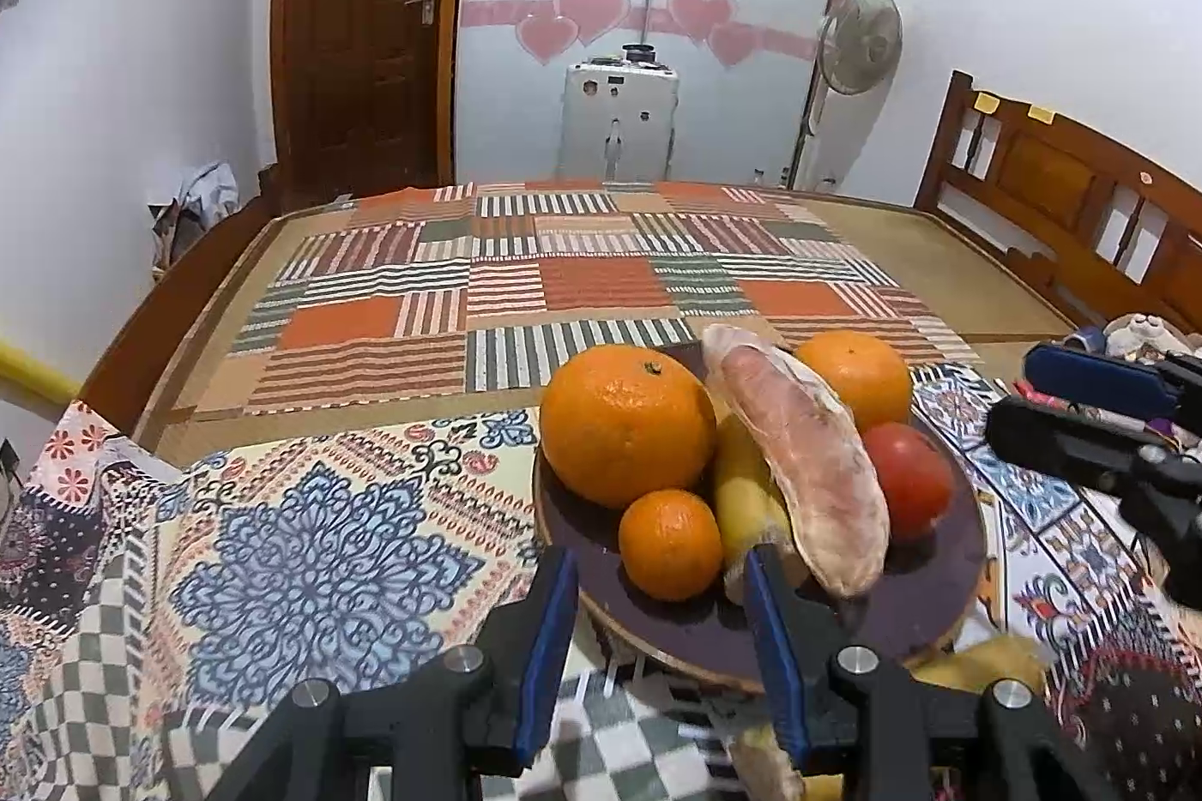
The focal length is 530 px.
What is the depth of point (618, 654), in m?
0.17
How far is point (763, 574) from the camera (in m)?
0.11
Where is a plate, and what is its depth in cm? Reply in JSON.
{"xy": [912, 610], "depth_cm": 17.7}
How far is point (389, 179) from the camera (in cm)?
209.9
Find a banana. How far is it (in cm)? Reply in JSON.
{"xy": [750, 509], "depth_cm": 17.4}
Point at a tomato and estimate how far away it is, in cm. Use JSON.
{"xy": [912, 471], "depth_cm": 18.6}
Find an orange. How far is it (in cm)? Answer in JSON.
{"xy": [669, 532], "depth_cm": 16.3}
